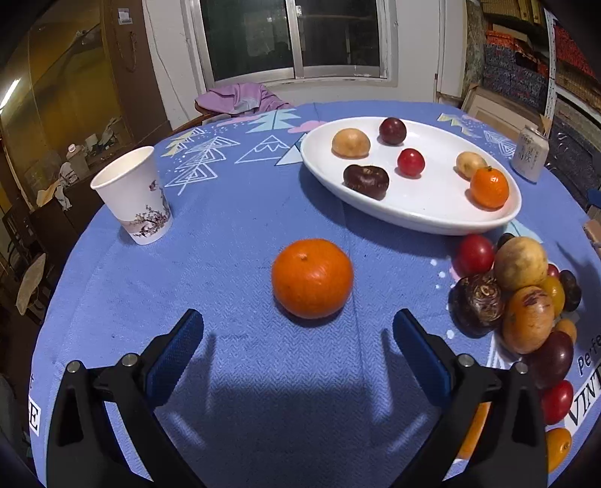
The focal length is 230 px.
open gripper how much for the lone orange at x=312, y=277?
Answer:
The lone orange at x=312, y=277: about 4.5 cm.
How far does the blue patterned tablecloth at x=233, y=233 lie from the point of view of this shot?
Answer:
It's 19.9 cm away.
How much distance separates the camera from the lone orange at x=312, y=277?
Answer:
Close to 11.5 cm.
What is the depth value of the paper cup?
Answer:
The paper cup sits about 16.4 cm away.
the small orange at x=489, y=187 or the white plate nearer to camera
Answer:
It looks like the white plate is nearer.
